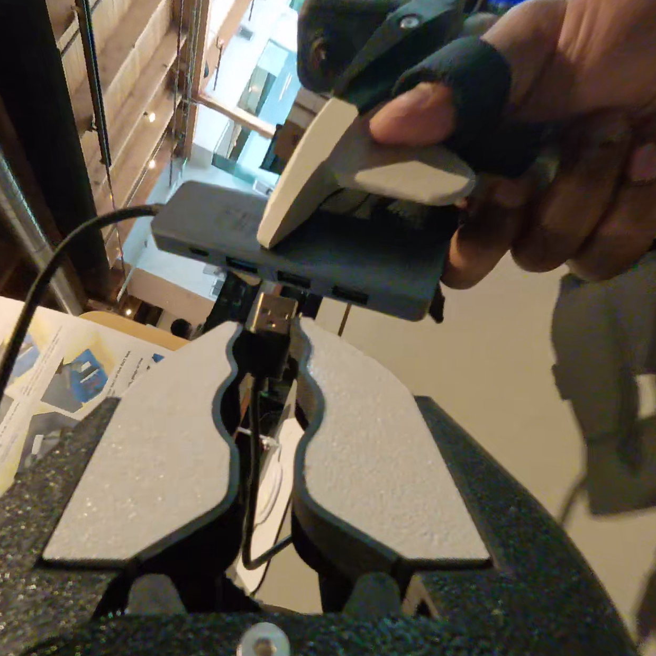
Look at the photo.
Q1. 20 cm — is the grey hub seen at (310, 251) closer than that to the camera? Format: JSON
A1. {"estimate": true}

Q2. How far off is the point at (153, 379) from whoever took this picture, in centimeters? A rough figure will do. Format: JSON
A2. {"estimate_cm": 10}

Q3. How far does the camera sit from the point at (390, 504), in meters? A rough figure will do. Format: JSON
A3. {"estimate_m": 0.07}

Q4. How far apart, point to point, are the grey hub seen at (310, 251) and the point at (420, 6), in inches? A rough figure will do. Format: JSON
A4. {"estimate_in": 4}

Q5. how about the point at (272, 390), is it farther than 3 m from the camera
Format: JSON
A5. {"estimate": false}

